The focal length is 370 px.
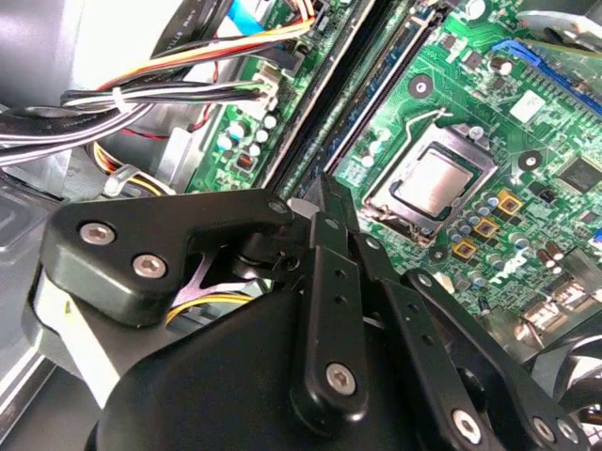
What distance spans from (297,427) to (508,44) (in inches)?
6.80

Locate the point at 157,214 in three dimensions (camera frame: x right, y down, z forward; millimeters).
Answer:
(-34, -2, 89)

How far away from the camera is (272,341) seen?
0.247 ft

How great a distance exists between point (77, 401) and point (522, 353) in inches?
10.64

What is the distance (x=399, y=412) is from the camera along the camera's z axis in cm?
7.3

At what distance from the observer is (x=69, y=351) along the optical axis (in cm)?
8.2

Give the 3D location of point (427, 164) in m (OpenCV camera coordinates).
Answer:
(0.069, -0.031, 0.200)

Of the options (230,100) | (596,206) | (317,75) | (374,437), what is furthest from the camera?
(596,206)

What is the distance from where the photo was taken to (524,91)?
0.18m

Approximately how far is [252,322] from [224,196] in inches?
1.77

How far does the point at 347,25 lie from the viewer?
0.546ft

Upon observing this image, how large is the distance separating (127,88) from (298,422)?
0.13 m

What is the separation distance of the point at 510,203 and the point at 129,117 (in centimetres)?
19.9

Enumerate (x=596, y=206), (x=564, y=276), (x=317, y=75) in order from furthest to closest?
1. (x=564, y=276)
2. (x=596, y=206)
3. (x=317, y=75)

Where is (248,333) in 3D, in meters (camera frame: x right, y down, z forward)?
(-0.010, 0.022, 0.075)

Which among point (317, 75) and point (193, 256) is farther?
point (317, 75)

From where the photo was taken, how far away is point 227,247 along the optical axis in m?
0.11

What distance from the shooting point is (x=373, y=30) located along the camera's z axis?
0.17m

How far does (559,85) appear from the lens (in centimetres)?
17.8

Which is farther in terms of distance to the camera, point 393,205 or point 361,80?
point 393,205

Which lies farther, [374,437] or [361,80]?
[361,80]

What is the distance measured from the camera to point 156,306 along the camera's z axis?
72 mm

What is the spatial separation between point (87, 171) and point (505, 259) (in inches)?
10.08
